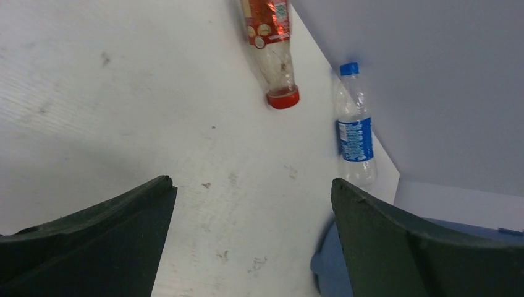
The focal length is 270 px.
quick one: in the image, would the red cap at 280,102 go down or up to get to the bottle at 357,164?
Down
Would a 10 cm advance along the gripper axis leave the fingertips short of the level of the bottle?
Yes
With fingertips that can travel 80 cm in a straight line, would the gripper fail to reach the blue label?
No
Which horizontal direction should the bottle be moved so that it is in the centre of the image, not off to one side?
Left
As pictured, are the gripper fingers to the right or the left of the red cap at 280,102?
Left
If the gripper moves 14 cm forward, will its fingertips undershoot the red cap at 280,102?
Yes
